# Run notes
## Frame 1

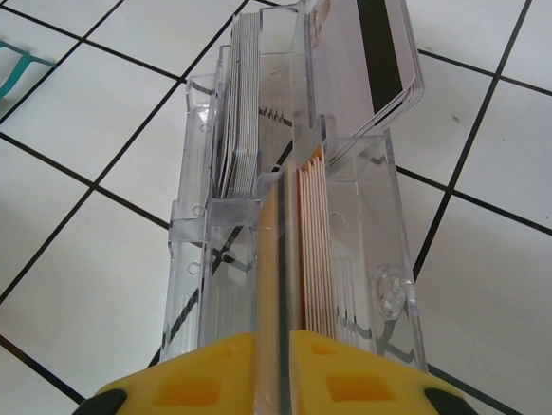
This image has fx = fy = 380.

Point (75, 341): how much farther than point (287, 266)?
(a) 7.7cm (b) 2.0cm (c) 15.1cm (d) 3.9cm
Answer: (a)
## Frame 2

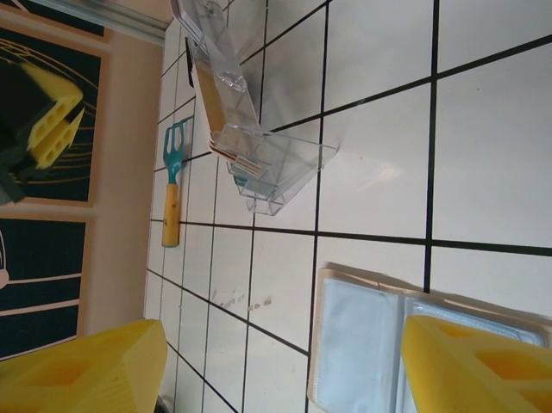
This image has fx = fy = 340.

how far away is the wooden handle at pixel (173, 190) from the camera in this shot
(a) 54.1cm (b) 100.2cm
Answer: (a)
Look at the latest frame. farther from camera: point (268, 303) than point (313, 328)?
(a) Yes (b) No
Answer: (a)
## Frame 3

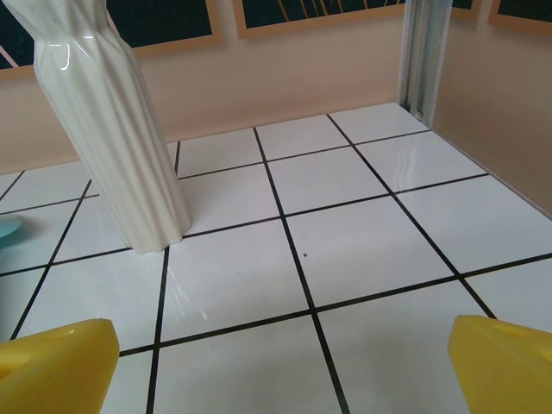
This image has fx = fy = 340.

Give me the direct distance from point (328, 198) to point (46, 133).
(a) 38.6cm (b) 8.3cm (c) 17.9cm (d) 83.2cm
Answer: (a)
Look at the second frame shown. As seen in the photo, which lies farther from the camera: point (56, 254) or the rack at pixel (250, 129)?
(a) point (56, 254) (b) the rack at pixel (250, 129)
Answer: (a)
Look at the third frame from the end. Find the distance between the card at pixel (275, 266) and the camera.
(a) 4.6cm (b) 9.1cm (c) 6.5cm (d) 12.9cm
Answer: (d)
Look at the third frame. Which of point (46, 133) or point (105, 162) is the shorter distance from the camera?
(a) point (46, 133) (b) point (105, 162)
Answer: (b)
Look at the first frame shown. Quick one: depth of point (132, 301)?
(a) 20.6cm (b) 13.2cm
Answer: (a)
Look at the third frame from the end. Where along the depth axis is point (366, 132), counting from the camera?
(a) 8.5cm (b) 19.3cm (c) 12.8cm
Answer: (c)
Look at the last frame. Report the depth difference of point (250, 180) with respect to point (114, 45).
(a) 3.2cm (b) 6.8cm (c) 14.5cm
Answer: (c)
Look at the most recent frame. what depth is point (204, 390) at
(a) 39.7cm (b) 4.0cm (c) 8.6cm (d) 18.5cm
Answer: (d)
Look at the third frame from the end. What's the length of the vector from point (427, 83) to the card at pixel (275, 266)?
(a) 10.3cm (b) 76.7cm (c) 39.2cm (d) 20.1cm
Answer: (d)
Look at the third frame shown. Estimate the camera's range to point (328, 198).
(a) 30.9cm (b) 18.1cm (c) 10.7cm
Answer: (a)
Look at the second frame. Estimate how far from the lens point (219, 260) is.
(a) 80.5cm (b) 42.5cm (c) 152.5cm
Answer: (b)
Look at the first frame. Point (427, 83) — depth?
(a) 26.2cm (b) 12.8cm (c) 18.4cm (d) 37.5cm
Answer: (a)
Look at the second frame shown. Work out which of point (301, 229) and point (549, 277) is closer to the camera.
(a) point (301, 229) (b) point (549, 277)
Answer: (b)
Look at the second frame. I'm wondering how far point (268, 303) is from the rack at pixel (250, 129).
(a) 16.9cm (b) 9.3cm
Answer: (a)
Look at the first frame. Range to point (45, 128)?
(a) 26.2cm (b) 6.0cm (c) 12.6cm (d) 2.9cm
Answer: (a)
